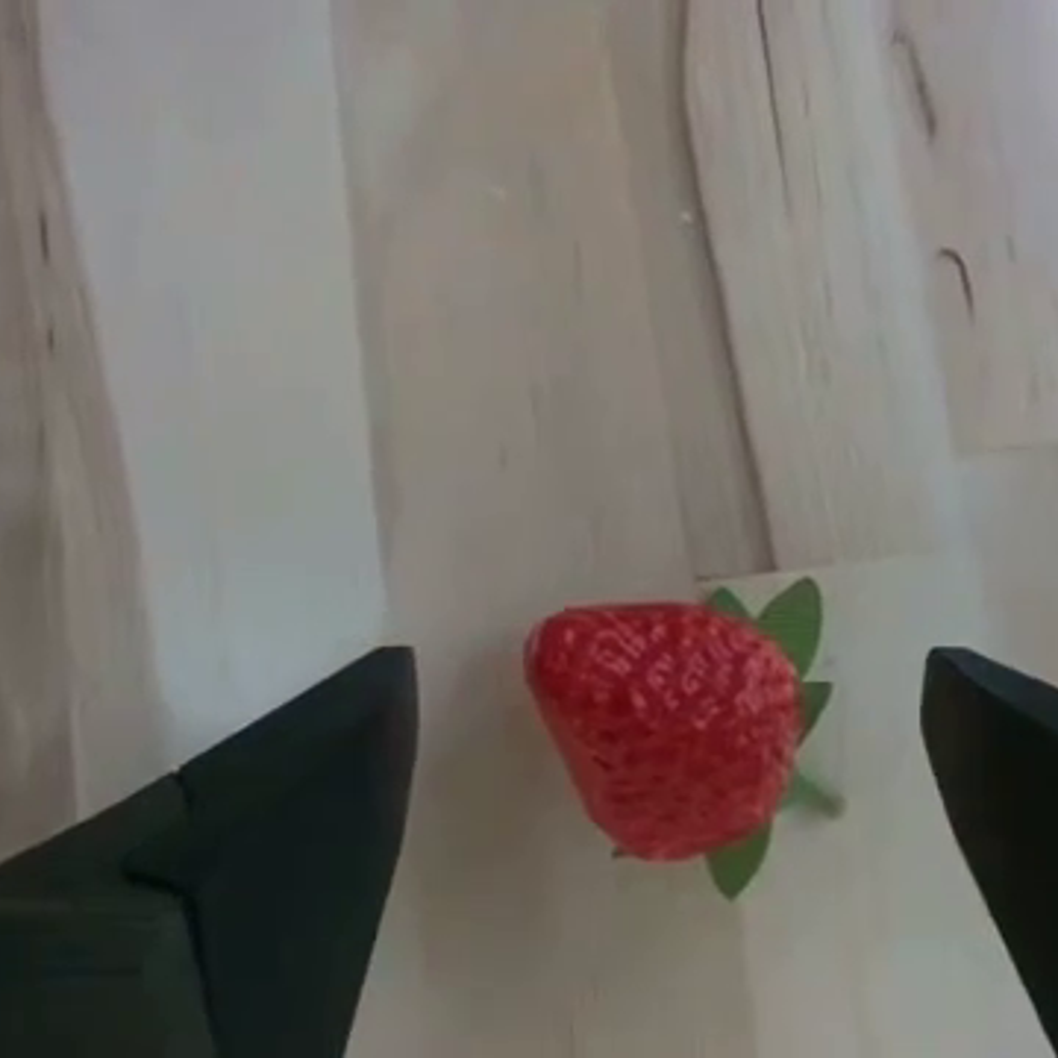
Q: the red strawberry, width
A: 3.0 cm
